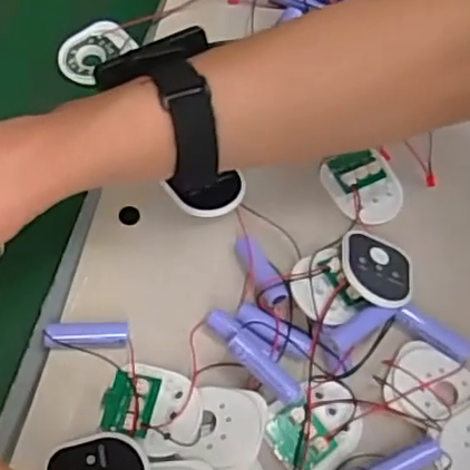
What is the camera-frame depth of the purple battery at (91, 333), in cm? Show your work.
Edges: (43, 336), (128, 334)
Actual size across the view ≈ 5.1 cm
Apparent size = √((128 - 43)² + (336 - 334)²) = 85 px
Focal length ≈ 700 px
Distance from the camera = focal length · actual size / apparent size = 700 · 5.1 / 85 = 42.0 cm
